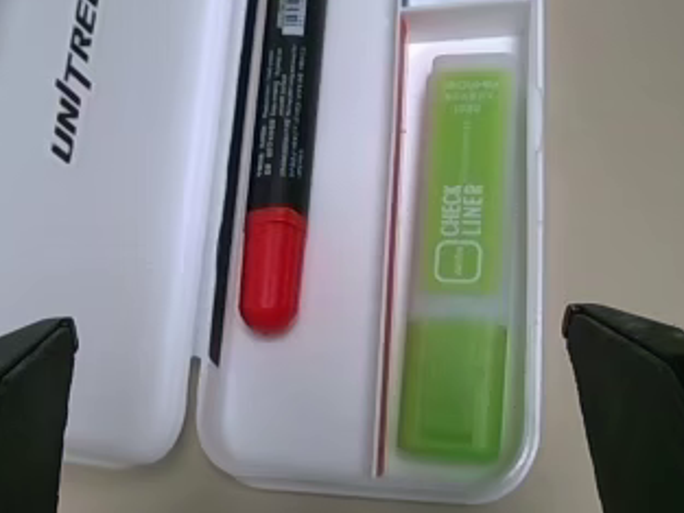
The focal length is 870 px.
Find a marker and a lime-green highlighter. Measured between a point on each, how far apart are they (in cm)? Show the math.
Marker: pixel (293, 22), depth ≈ 25.5 cm
Lime-green highlighter: pixel (464, 232), depth ≈ 23.1 cm
Offset across the image ≈ 7.8 cm
Depth offset = 25.5 - 23.1 = 2.4 cm
Total distance = √(offset across the image² + depth offset²) = √(7.8² + 2.4²) = 8.2 cm
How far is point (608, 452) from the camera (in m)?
0.11
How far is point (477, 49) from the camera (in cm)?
25.0
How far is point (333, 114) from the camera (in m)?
0.26
